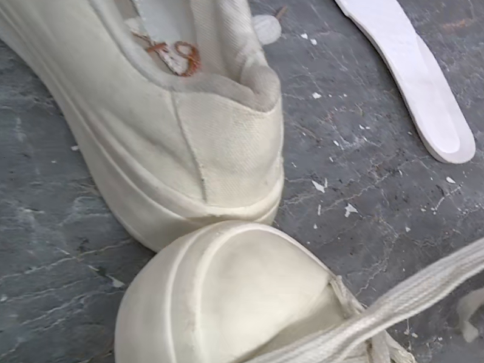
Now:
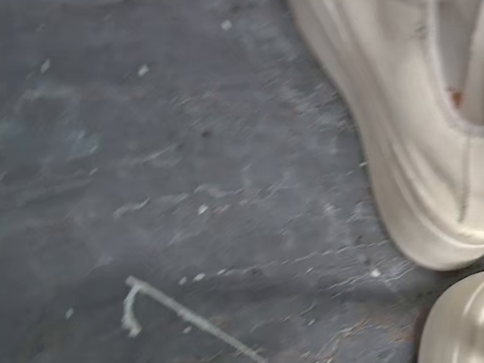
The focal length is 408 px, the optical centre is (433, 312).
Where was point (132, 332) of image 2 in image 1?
out of view
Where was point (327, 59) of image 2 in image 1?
out of view
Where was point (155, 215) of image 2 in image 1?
out of view
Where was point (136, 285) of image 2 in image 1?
out of view
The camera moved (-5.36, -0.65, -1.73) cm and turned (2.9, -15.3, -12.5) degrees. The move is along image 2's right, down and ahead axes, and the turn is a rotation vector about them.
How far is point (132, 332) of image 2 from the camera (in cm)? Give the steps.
In image 1: out of view, so can't triangulate
Depth ≈ 18.3 cm
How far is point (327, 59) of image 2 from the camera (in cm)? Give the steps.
In image 1: out of view, so can't triangulate
Depth ≈ 25.5 cm
